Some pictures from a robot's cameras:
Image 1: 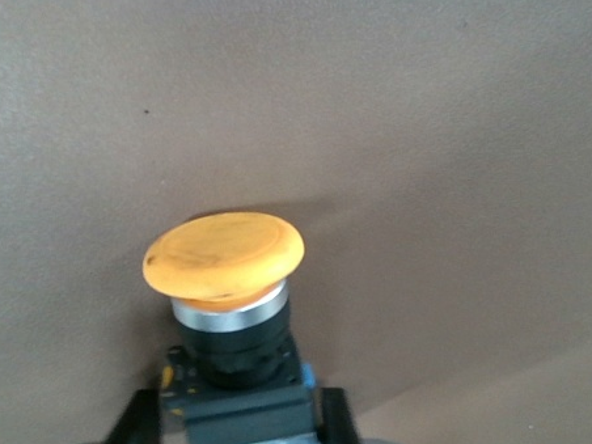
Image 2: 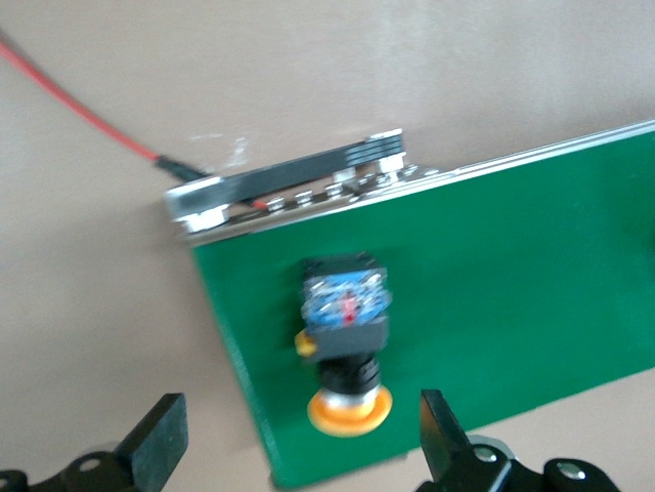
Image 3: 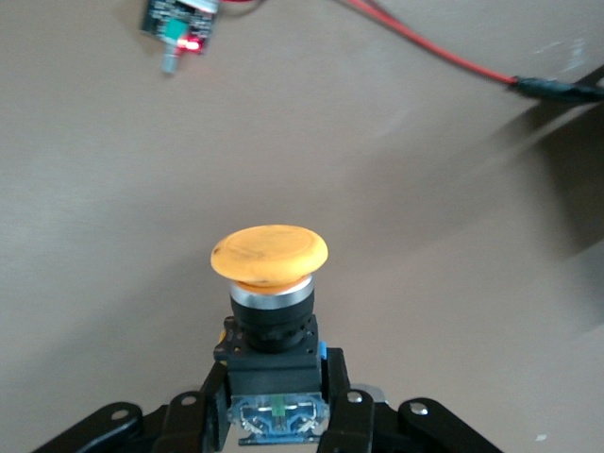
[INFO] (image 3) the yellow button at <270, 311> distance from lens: 4.7 inches
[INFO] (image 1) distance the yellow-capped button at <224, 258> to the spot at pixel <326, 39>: 2.4 inches
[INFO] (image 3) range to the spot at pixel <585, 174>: 9.9 inches
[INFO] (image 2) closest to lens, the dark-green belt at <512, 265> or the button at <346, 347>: the button
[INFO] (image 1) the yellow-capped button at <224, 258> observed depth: 4.4 inches
